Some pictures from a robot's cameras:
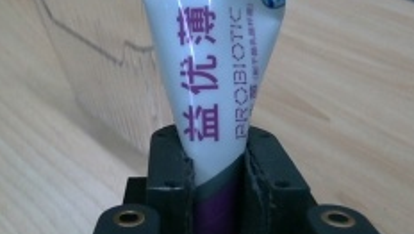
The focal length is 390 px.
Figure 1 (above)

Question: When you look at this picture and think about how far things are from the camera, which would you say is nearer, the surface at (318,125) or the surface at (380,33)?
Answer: surface at (318,125)

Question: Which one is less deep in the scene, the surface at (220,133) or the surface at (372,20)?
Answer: surface at (220,133)

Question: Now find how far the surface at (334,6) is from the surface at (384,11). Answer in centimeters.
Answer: 4.6

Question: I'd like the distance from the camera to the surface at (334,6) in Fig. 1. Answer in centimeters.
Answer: 39.3

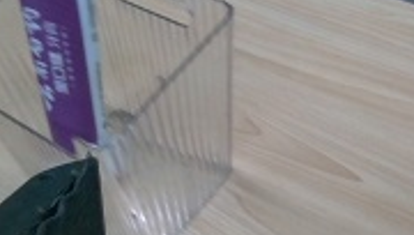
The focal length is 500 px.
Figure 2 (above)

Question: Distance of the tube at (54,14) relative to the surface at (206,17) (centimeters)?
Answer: 7.6

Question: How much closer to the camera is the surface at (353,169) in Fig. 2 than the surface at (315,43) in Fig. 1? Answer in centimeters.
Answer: 5.5

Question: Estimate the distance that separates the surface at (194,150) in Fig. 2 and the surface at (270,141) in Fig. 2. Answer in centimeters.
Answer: 8.3

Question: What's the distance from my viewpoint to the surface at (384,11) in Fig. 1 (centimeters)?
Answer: 38.8

